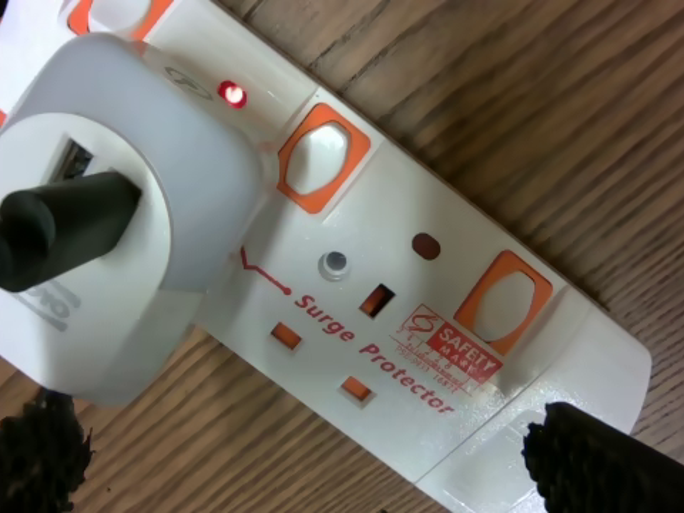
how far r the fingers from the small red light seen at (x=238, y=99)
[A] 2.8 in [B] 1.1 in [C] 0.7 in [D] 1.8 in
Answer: A
